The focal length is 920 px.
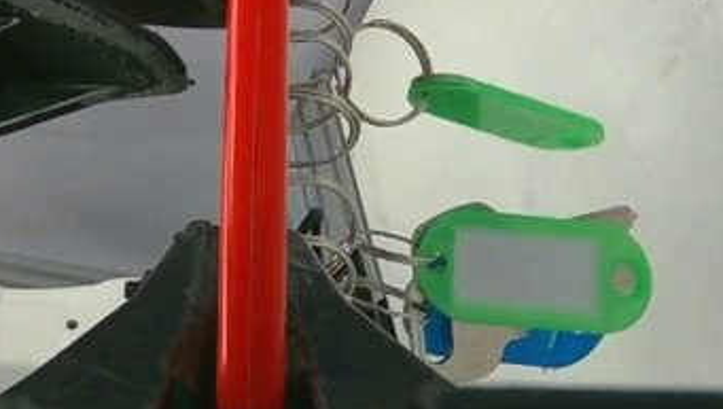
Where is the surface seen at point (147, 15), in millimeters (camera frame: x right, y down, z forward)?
(-46, -40, 189)

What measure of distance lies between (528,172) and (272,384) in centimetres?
40.8

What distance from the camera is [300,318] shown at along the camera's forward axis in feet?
0.322

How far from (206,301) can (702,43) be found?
336 millimetres

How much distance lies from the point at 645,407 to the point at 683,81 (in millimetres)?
389

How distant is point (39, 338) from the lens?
0.510 metres

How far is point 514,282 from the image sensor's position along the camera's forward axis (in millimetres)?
187

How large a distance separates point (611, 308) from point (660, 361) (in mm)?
207

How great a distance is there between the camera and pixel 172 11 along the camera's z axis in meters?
0.186

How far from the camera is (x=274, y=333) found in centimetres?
8.8

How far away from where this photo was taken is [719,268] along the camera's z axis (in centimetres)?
36.3

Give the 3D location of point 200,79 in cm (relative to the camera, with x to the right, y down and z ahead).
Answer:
(-13.7, -10.6, 76.1)

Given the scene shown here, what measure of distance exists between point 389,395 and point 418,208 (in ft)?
1.651

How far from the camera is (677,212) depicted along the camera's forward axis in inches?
15.29

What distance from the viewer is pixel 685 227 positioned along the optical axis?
38.2 cm

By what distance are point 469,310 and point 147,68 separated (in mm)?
78

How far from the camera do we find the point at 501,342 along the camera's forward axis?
18.7cm

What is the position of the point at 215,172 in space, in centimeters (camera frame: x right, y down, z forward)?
(-13.6, -3.0, 83.9)
